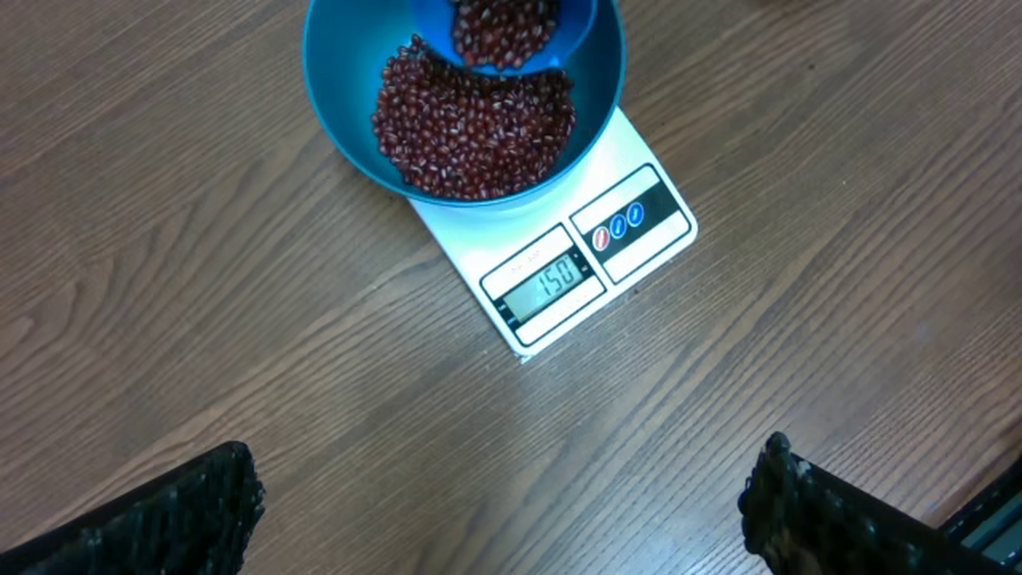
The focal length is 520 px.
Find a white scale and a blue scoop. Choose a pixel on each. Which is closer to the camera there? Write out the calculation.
White scale: at (551, 253), depth ≈ 34.5 cm
Blue scoop: at (435, 31), depth ≈ 30.9 cm
Depths: 30.9 < 34.5
Answer: blue scoop
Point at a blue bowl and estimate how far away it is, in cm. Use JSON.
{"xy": [356, 29], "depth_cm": 30.3}
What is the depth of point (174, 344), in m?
0.350
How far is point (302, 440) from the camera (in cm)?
34.7
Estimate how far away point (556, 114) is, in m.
0.317
